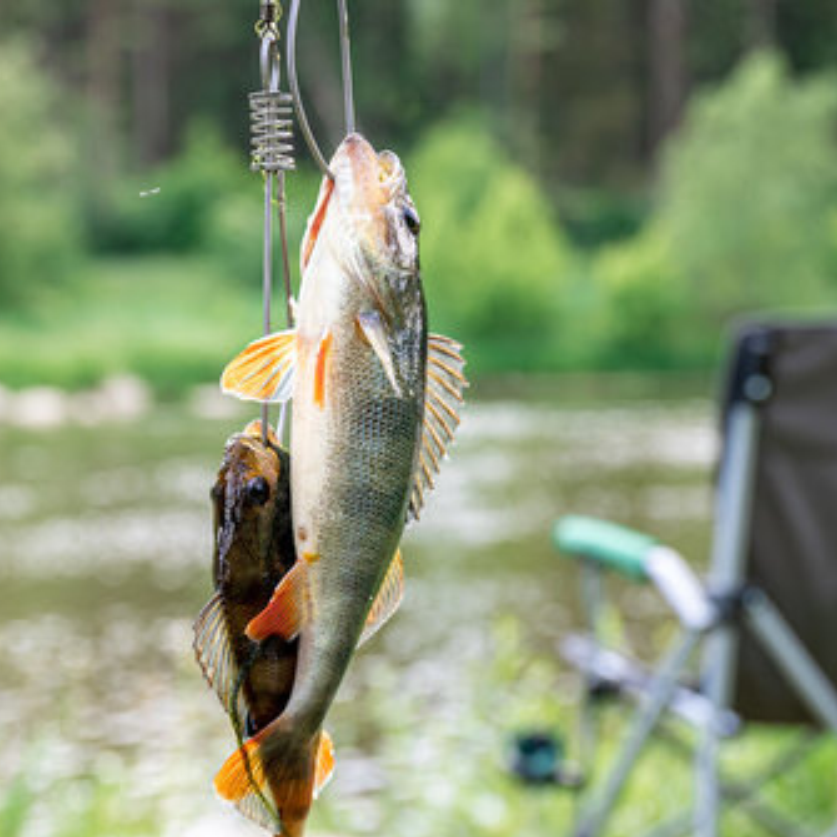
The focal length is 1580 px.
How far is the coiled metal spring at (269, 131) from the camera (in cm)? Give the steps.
Opposite edges: (270, 91), (273, 172)
Actual size ≈ 3.9 cm
Size in pixels = sqrt((273 - 270)^2 + (172 - 91)^2) = 81 px
Depth = focal length * actual size / size in pixels = 1580 * 3.9 / 81 = 76.1 cm
